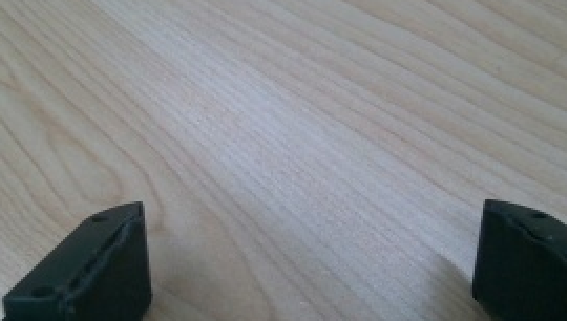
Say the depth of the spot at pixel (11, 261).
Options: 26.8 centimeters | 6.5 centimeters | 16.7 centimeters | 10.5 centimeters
10.5 centimeters

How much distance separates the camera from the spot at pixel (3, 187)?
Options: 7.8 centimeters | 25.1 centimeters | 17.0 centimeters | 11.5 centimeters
11.5 centimeters

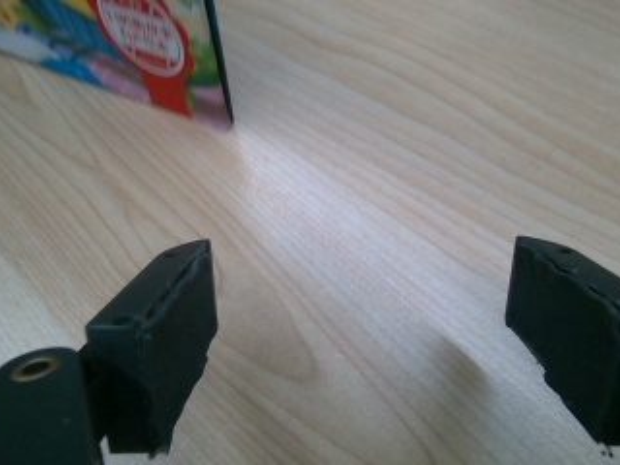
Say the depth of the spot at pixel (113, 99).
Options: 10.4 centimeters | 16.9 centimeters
16.9 centimeters

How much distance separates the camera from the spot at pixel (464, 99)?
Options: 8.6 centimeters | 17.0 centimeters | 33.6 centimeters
17.0 centimeters

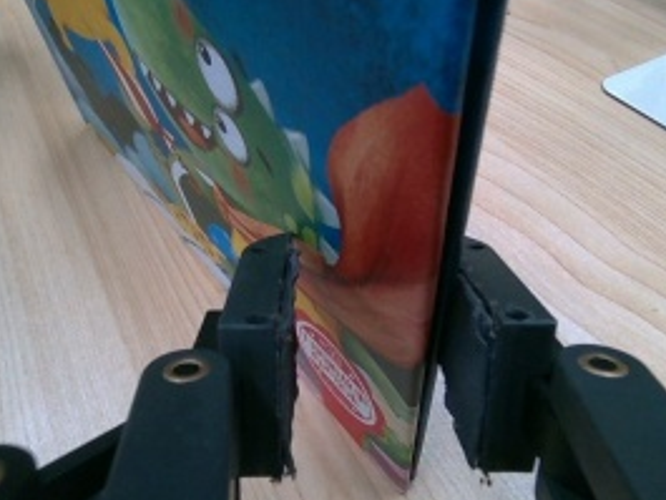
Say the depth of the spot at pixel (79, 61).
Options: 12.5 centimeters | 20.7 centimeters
20.7 centimeters

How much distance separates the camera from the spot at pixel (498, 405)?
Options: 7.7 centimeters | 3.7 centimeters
7.7 centimeters

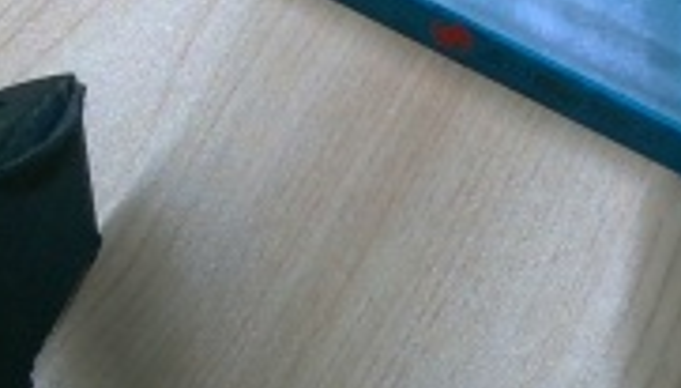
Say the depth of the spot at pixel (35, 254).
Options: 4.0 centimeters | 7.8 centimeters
7.8 centimeters

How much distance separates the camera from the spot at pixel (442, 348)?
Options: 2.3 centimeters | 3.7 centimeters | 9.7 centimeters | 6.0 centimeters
9.7 centimeters

